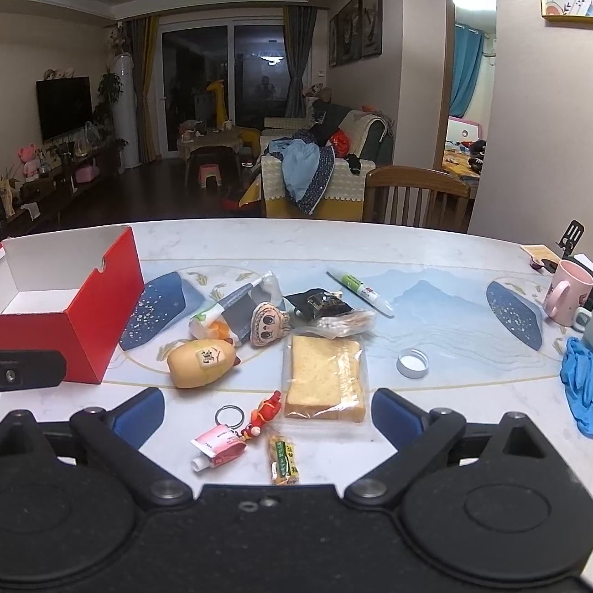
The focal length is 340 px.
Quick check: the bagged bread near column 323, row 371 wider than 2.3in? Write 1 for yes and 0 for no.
1
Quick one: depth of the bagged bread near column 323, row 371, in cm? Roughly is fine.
35
